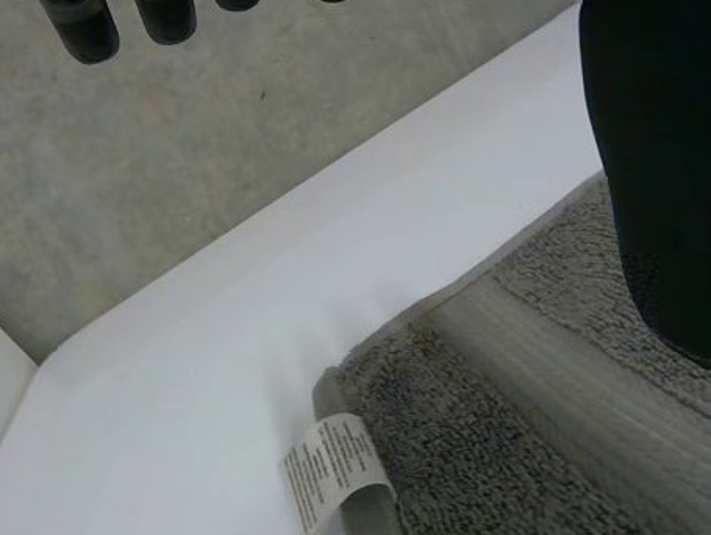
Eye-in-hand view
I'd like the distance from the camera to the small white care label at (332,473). approximately 24.6 centimetres
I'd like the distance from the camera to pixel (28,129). approximately 58.8 centimetres
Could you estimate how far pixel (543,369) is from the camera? approximately 22.2 centimetres
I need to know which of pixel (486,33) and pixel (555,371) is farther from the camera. pixel (486,33)
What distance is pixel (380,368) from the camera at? approximately 28.1 centimetres
